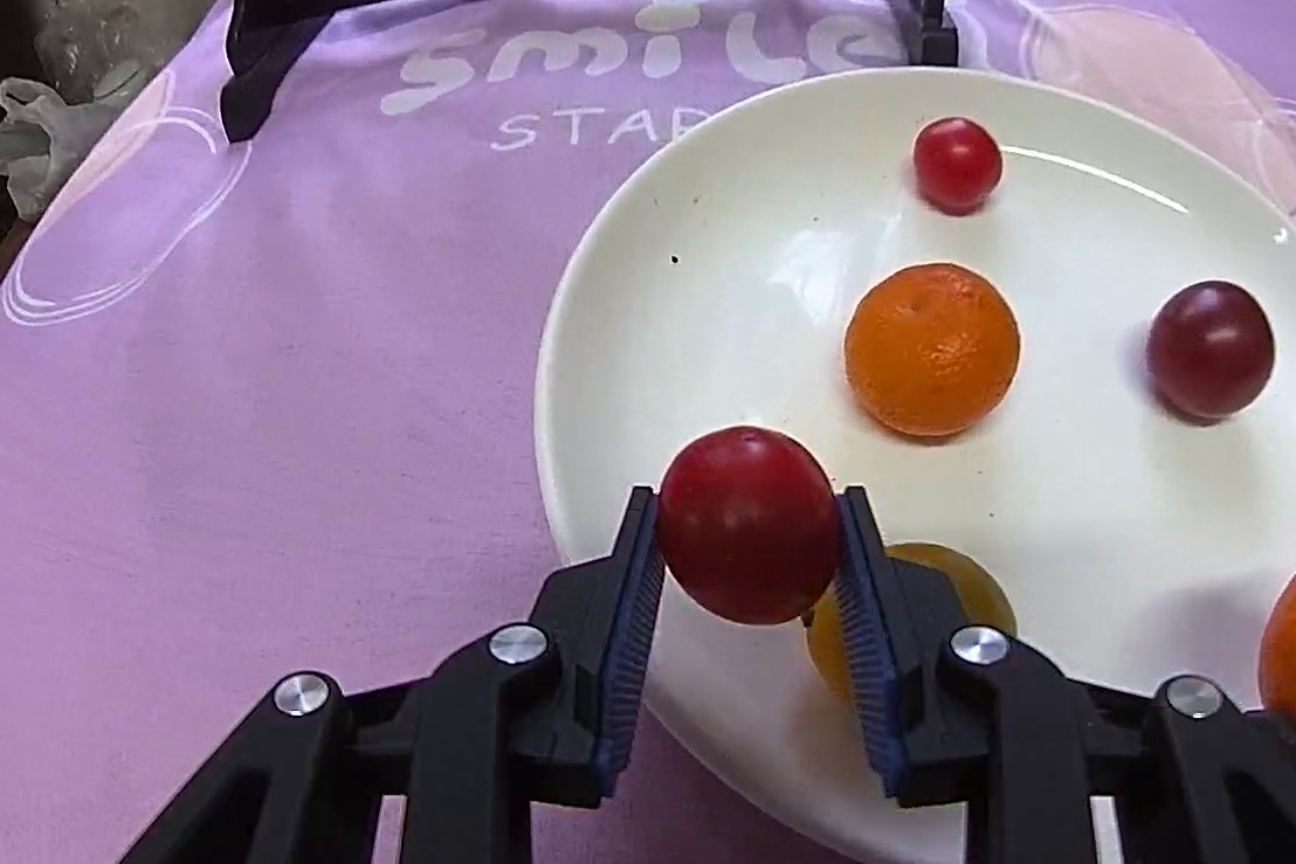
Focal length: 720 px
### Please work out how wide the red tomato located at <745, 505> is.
0.028 meters.

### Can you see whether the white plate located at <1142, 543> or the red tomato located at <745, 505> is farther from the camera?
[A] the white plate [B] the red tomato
[A] the white plate

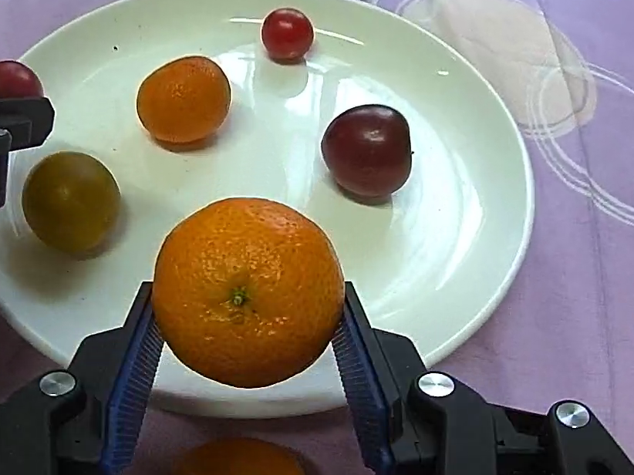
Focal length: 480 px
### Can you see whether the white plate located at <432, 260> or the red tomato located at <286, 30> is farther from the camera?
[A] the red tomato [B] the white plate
[A] the red tomato

